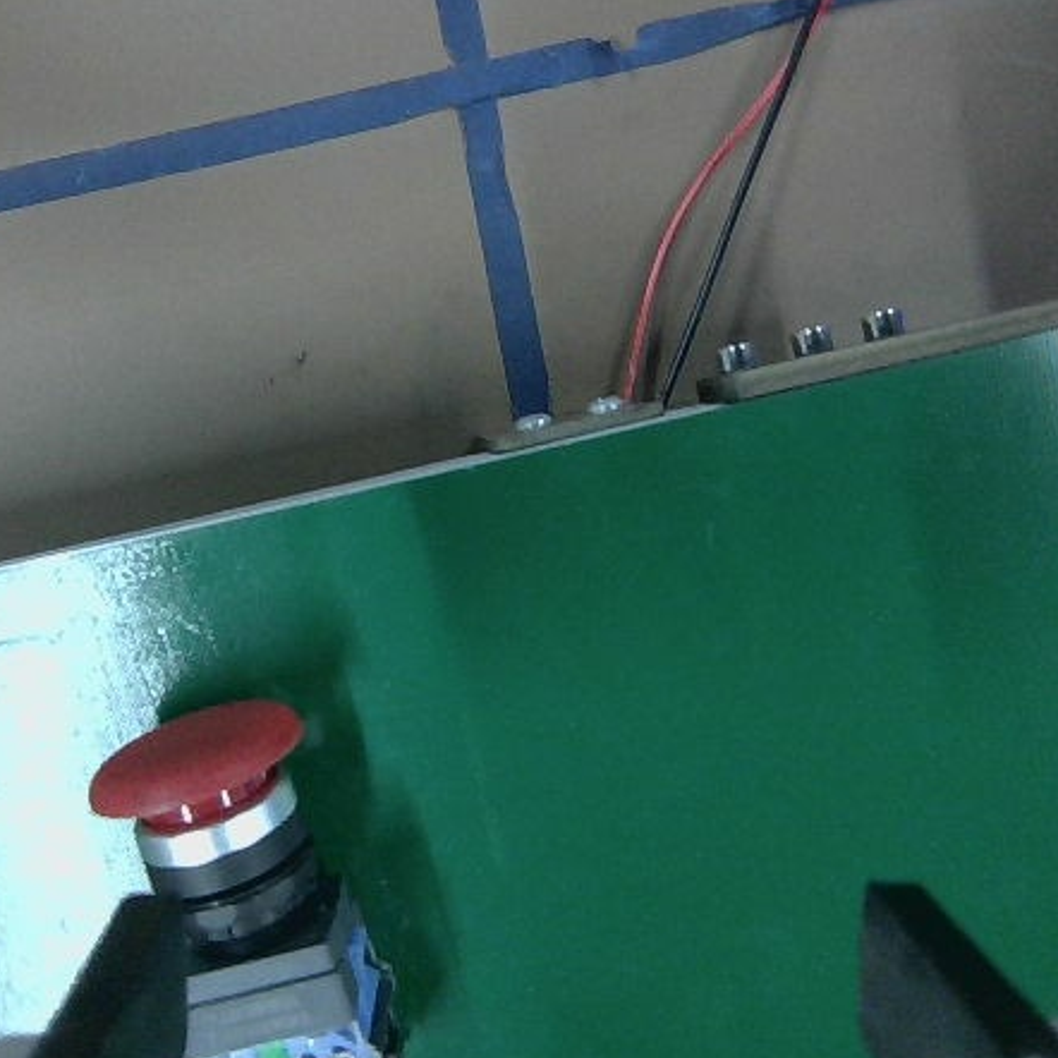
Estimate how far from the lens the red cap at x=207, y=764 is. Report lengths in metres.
0.201m
